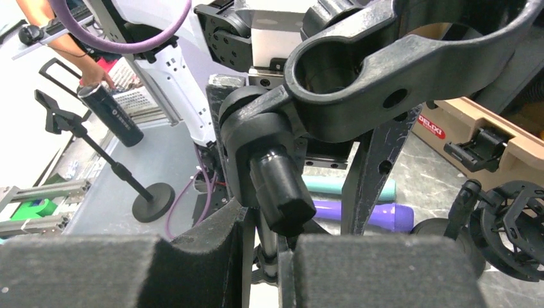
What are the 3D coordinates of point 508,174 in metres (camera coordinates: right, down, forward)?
(0.341, 0.033, 0.406)

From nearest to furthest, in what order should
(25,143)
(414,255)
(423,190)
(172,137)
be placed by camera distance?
(414,255) → (423,190) → (172,137) → (25,143)

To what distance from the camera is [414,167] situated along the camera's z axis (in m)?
0.573

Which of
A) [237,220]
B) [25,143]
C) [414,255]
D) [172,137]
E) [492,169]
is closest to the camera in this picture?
[414,255]

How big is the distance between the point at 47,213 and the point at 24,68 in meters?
1.964

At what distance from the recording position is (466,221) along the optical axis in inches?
14.08

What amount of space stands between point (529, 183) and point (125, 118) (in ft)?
3.074

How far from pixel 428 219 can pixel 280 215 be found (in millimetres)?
501

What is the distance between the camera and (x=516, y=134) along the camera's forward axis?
36.5cm

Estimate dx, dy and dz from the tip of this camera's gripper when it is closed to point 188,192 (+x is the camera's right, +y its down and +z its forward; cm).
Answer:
(-21.3, 8.1, 54.0)

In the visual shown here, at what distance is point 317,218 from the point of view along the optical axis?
546 mm

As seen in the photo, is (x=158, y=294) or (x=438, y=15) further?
(x=438, y=15)

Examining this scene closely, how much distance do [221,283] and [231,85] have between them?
0.106 m

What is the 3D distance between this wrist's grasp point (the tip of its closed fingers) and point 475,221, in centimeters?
29.4

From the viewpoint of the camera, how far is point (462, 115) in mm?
420

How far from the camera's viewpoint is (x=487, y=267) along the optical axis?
421 millimetres

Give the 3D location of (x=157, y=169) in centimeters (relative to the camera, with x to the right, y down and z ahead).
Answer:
(-33.9, 4.6, 78.8)

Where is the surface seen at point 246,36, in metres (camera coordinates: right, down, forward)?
(-0.027, -0.102, 0.243)

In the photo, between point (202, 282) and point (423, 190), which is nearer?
point (202, 282)

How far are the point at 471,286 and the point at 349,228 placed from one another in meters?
0.151

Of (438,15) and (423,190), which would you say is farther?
(423,190)

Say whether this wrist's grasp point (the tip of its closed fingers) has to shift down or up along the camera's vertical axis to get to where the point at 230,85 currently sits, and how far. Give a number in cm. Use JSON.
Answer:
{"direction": "up", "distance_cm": 5.4}

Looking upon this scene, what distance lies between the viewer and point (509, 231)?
278mm

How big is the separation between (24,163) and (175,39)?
2632 mm

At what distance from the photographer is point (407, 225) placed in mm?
465

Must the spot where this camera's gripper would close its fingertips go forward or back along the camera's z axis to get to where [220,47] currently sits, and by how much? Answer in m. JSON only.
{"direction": "forward", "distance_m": 0.114}

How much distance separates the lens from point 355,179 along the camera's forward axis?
0.170 m
